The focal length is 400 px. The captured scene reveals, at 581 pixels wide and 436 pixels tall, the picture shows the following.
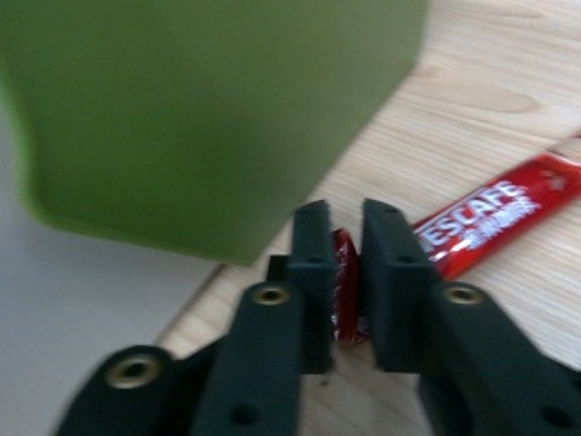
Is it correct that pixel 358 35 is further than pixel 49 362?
Yes

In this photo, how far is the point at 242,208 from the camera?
0.103 metres

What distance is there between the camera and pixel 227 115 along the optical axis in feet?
0.269

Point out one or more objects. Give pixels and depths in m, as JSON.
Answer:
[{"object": "green lid", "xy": [193, 109], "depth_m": 0.073}, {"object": "red sachet", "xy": [345, 300], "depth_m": 0.089}]

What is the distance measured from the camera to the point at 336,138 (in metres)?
0.134

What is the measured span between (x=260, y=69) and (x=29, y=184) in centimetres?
4.9

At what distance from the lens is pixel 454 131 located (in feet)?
0.483

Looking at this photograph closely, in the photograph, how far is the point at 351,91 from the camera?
0.416 ft

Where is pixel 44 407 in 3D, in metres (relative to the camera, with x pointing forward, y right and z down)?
(0.086, -0.053, 0.041)

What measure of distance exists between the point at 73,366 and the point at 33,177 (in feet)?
0.168

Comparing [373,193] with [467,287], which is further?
[373,193]

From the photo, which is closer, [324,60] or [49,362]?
[49,362]

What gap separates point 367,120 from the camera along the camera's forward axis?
0.151m

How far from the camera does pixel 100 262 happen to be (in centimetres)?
7.9

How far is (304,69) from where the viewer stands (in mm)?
98

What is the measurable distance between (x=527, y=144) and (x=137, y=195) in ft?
0.442

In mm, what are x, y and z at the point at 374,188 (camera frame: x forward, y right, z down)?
(137, 30, -10)

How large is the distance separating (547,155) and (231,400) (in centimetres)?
12.5
